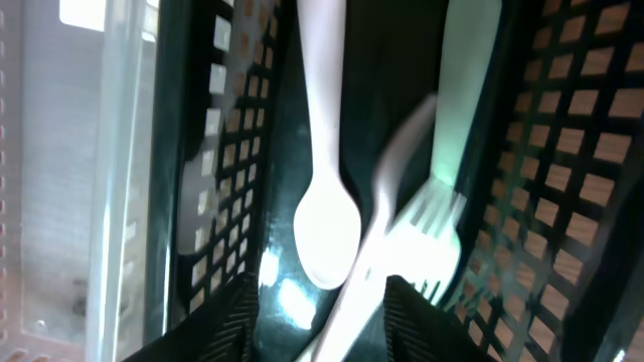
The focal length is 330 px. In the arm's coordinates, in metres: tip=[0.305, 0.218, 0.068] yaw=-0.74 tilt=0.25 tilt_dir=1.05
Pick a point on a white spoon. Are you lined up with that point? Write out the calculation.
White spoon: pixel (327, 224)
Going straight down, the gripper lands at: (327, 222)
Error right in the image ≈ 0.001 m
Error up in the image ≈ -0.001 m
Image right, in the arm's axes = (cos(yaw), sin(yaw)) = (cos(-0.74), sin(-0.74)) = (0.738, -0.674)
Image up, in the arm's axes = (-sin(yaw), cos(yaw)) = (0.674, 0.738)
Move = error right * image right + error up * image up = 0.001 * (0.738, -0.674) + (-0.001) * (0.674, 0.738) = (0.000, -0.001) m
Target = tip + move = (0.305, 0.218) + (0.000, -0.001) = (0.305, 0.217) m
Distance to move = sqrt(0.000^2 + (-0.001)^2) = 0.001 m
Lined up (within 0.02 m)? 0.001 < 0.02, so yes
